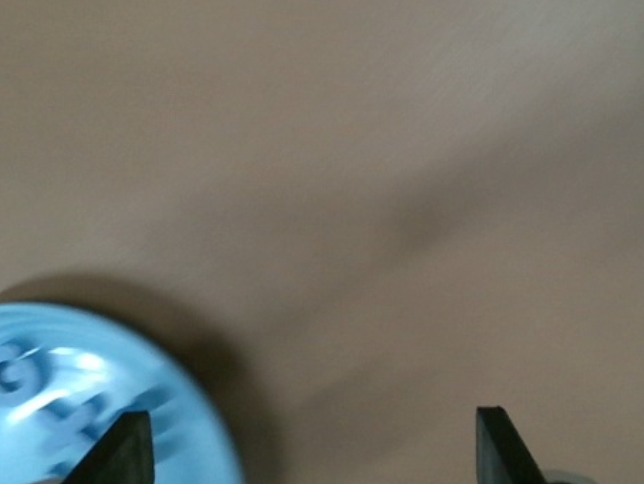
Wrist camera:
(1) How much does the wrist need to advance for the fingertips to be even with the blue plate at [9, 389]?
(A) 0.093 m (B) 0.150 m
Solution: A
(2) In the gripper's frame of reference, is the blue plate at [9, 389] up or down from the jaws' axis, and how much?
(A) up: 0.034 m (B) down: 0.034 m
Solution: B
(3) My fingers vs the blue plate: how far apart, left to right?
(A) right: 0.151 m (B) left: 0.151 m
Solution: B
